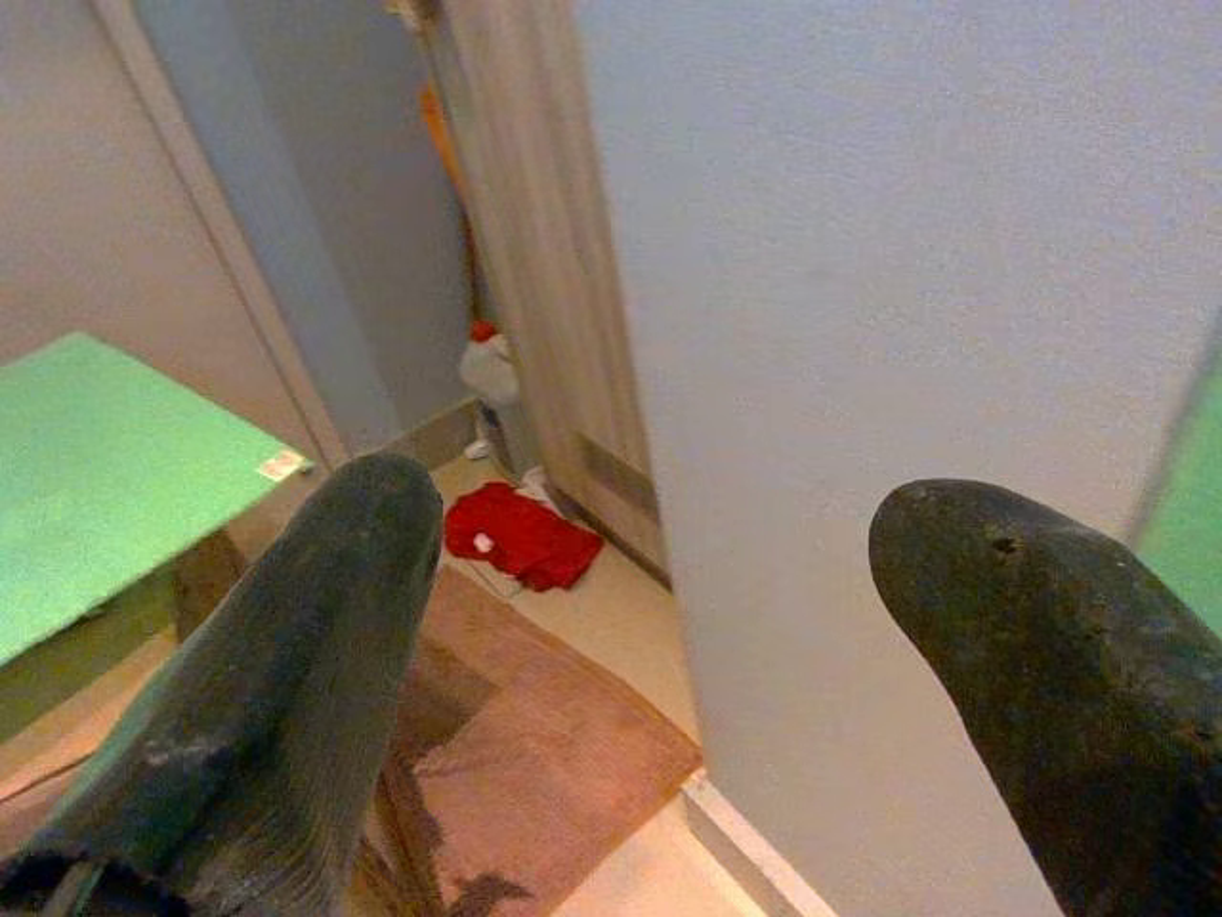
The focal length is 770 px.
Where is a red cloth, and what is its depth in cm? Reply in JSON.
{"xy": [522, 537], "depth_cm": 111.7}
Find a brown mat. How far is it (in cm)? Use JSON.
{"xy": [554, 736], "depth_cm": 90.3}
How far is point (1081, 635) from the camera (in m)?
0.067
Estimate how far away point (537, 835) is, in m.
0.824
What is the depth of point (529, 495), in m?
1.180
